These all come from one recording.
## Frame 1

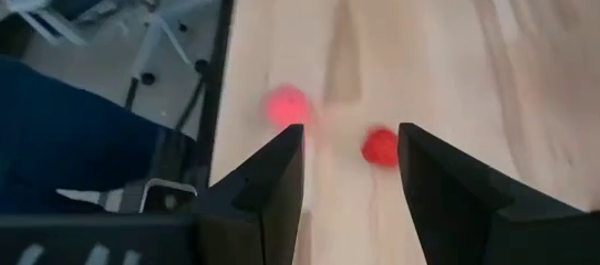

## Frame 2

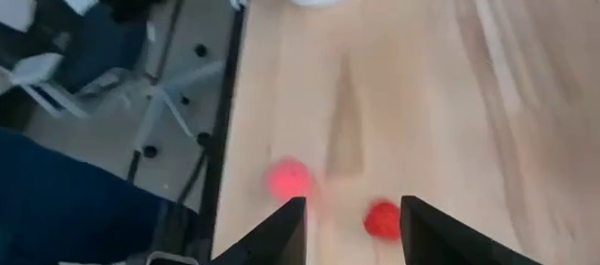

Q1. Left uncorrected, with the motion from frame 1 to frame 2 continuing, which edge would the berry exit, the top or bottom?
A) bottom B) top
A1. A

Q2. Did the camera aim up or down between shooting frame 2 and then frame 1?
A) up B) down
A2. B

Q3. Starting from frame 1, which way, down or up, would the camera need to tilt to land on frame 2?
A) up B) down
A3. A

